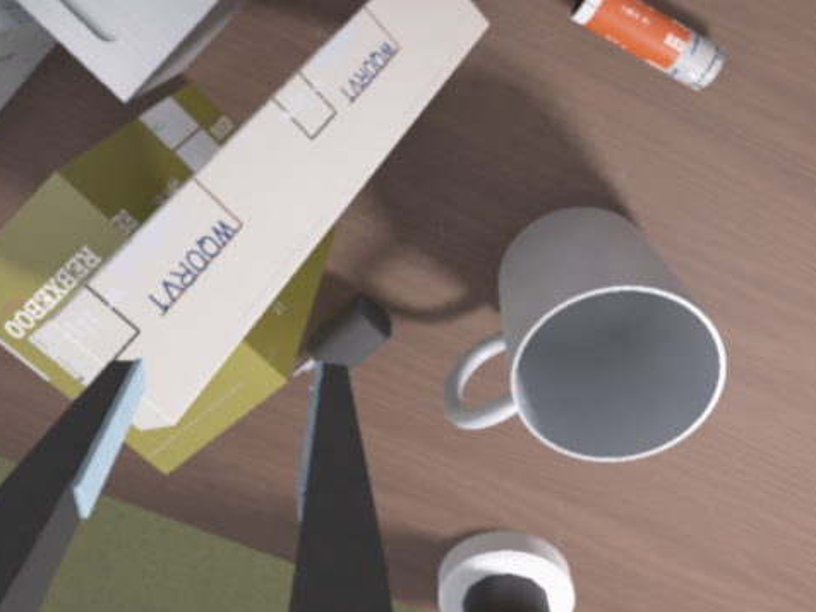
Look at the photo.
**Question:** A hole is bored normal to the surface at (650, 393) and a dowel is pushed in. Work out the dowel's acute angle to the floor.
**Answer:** 1 degree.

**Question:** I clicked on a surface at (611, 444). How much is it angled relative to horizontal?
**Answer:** 90 degrees.

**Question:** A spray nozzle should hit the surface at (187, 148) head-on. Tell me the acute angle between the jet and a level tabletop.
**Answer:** 0 degrees.

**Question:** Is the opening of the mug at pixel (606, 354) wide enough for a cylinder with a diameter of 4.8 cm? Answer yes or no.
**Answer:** Yes.

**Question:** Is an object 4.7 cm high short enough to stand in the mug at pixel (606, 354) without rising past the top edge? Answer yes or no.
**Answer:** Yes.

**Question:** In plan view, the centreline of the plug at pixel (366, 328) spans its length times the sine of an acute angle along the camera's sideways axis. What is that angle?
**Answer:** 43 degrees.

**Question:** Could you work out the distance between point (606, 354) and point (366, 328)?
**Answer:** 13.4 cm.

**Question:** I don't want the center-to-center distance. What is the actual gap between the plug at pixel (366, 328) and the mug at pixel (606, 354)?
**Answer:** 3.7 cm.

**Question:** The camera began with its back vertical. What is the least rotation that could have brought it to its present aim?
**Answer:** 61 degrees.

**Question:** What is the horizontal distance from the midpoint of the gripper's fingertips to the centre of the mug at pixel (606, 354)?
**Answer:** 15.3 cm.

